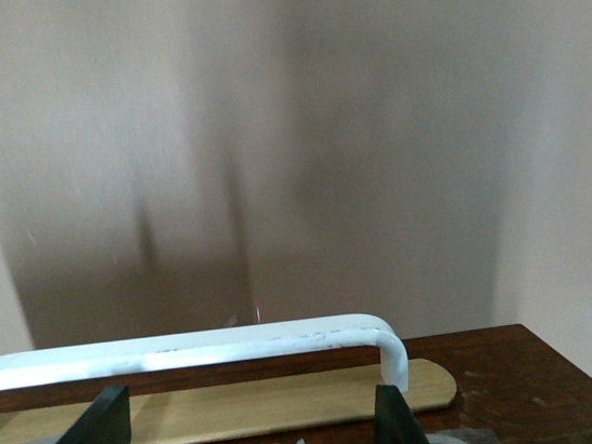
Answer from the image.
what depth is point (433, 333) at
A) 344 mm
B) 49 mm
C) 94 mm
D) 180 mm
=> A
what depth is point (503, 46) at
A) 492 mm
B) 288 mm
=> B
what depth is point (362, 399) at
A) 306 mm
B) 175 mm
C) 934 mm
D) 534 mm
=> B
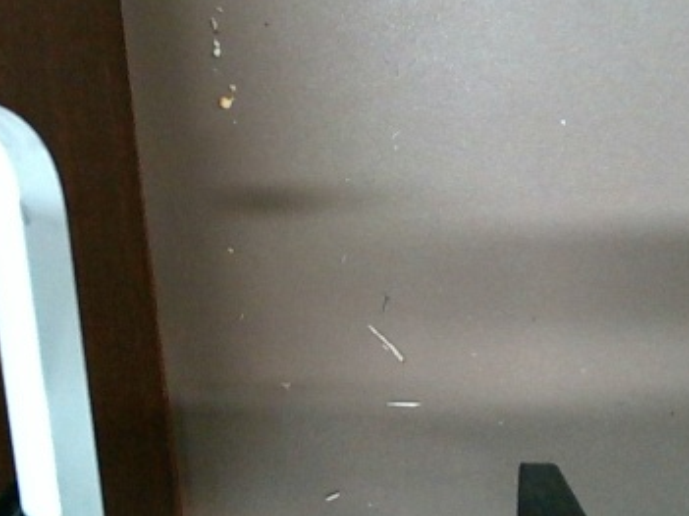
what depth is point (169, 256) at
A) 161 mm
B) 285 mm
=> B
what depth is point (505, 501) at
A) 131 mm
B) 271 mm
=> B
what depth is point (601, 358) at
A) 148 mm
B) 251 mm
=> B
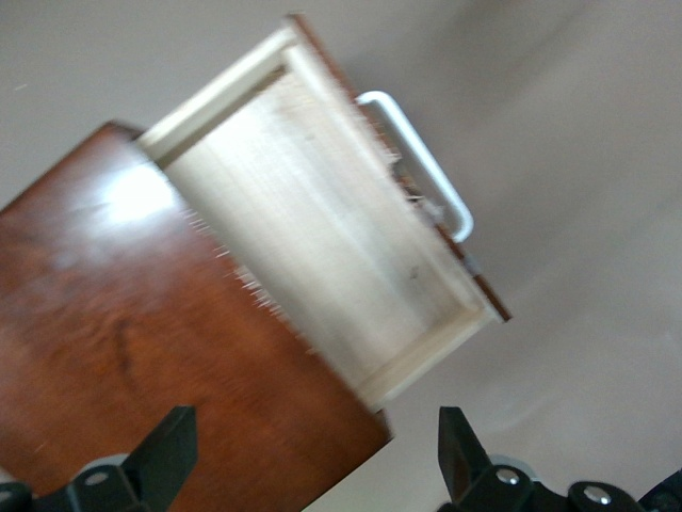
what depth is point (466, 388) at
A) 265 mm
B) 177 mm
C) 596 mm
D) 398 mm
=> C
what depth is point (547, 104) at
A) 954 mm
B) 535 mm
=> B
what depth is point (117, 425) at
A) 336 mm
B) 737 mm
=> A
